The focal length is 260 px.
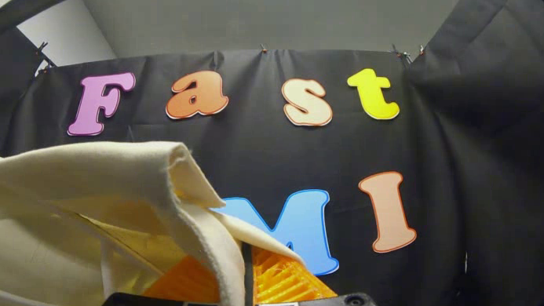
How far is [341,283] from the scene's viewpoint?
1.941 feet

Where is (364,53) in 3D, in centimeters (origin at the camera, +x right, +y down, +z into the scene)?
(45.9, -51.9, 105.5)

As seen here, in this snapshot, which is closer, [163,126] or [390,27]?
[163,126]

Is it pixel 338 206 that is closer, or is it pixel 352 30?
pixel 338 206

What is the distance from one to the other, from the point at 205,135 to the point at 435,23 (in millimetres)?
2919

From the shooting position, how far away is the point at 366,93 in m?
0.92

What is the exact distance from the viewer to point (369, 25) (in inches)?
85.55

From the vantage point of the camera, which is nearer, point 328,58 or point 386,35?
point 328,58

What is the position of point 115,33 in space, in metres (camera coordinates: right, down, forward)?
(-1.612, -1.389, 1.950)

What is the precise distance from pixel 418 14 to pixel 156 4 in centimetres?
269.0

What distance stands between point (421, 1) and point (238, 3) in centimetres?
191.4

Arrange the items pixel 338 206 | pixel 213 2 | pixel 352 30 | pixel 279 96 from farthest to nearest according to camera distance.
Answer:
pixel 352 30 → pixel 213 2 → pixel 279 96 → pixel 338 206

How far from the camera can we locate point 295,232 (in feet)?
2.14

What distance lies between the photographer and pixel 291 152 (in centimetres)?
76.7

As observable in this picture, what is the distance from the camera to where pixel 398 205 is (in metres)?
0.71

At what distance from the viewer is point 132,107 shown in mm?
799

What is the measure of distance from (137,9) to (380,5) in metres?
2.38

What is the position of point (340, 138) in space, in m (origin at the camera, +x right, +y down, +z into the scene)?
(0.227, -0.050, 0.807)

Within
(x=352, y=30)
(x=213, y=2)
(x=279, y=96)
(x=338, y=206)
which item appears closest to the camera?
(x=338, y=206)

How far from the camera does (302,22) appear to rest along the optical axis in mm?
2148

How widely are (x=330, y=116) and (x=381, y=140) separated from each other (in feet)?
0.68

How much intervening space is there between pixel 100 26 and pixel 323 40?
2395 mm

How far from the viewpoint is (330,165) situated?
0.76 m
